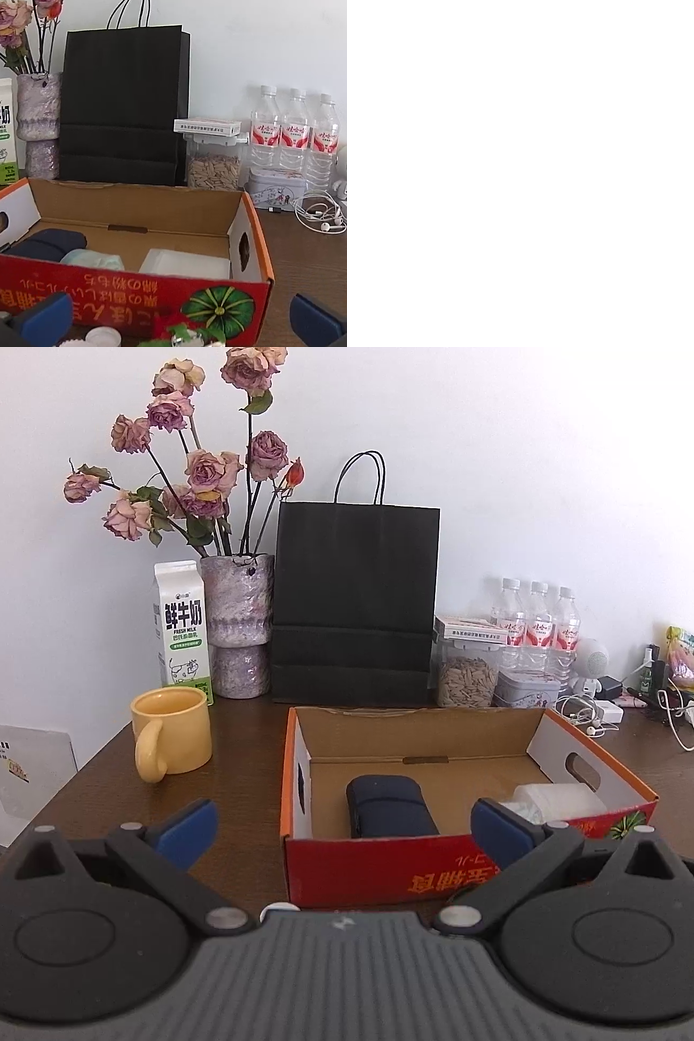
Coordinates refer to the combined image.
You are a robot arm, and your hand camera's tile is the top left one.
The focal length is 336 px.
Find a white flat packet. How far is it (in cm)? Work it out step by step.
Pixel: (186, 265)
Edge pixels: (144, 260), (229, 271)
Size in the image = √((229 − 144)² + (271 − 260)²) = 86 px
Real size ≈ 8.3 cm
Depth = focal length × real size ÷ size in the image = 336 × 8.3 ÷ 86 = 32.4 cm
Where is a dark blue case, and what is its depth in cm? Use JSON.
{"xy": [47, 245], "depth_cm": 35.5}
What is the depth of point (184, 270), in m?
0.310
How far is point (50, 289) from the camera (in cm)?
26.1
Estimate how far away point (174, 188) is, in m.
0.455
